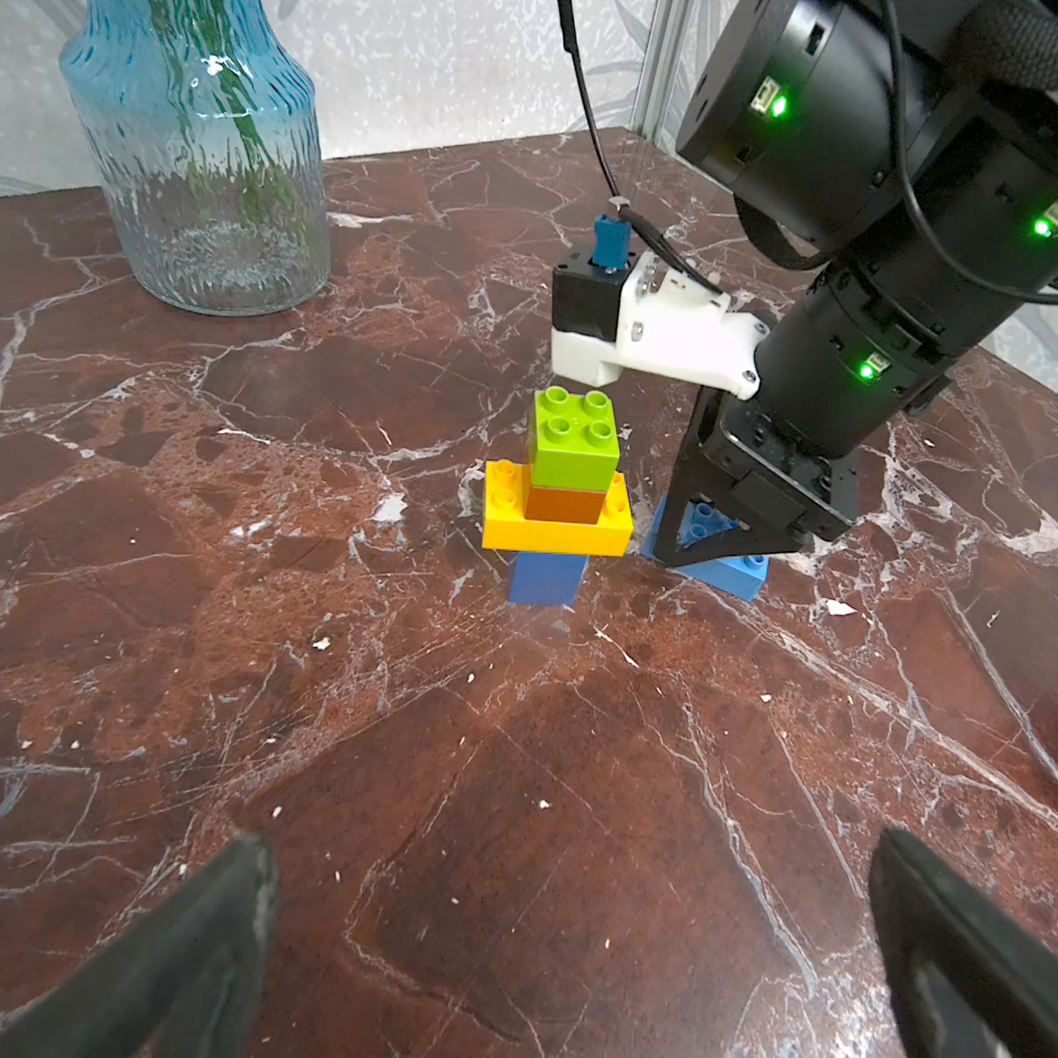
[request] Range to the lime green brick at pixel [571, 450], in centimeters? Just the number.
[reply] 22.6
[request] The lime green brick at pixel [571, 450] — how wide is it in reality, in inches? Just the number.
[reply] 1.3
